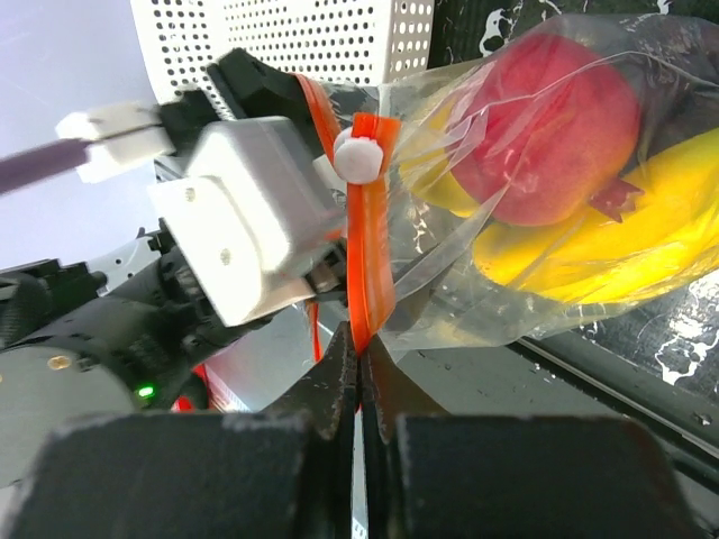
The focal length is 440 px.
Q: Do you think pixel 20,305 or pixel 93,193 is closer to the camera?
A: Pixel 20,305, by the look of it.
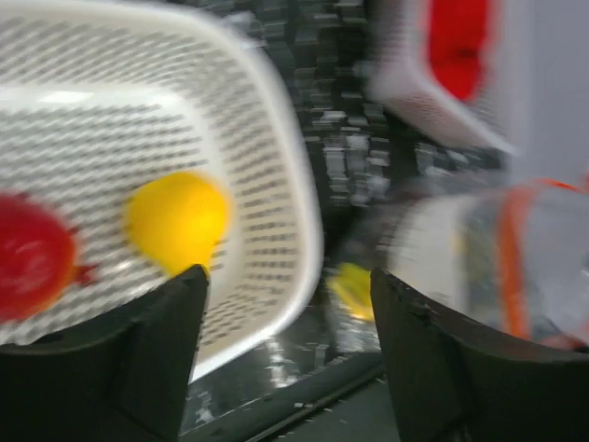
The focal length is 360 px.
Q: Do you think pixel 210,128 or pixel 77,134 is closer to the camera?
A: Pixel 77,134, by the look of it.
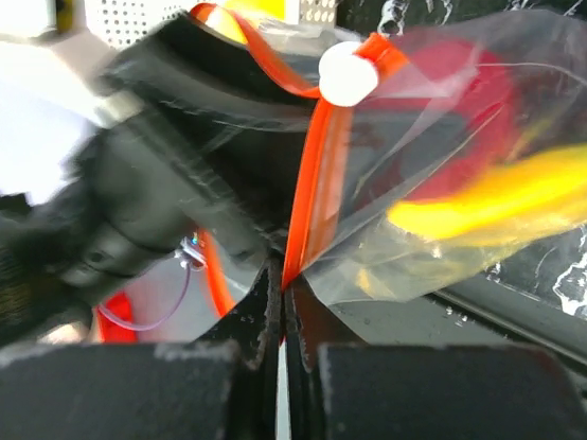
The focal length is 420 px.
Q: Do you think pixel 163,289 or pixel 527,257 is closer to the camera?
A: Pixel 527,257, by the look of it.
